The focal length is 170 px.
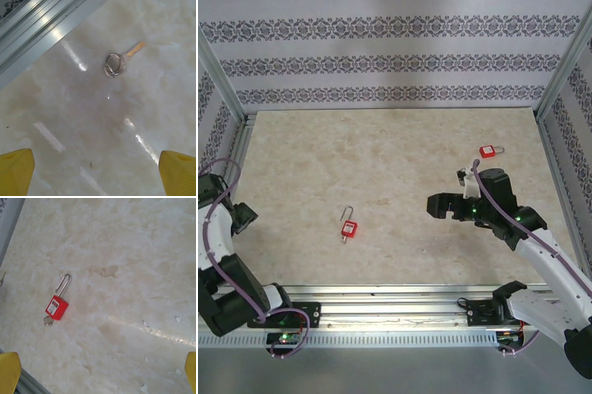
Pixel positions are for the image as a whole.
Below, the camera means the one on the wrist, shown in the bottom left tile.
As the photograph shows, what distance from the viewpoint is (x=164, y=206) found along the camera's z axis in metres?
0.30

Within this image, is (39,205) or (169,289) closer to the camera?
(169,289)

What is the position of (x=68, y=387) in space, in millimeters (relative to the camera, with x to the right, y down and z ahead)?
(-59, 179, 330)

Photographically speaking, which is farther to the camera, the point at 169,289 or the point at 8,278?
the point at 8,278

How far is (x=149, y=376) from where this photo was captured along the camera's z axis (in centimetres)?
24.8

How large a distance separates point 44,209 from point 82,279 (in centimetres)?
34.7

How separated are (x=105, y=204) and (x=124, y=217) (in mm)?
76

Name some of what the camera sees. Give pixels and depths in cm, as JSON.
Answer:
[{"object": "red padlock", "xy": [56, 307], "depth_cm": 37.7}]

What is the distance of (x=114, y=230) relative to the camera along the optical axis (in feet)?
1.19

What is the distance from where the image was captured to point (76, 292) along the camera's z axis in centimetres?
38.2

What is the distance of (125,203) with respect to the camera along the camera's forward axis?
1.195 feet

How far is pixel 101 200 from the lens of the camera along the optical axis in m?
0.41

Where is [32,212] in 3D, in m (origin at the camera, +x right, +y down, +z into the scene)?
(-0.242, -0.305, 0.618)

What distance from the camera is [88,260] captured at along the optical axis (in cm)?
38.6

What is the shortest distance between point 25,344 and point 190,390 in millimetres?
383

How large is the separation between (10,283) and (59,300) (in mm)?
293

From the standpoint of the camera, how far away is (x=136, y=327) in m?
0.28
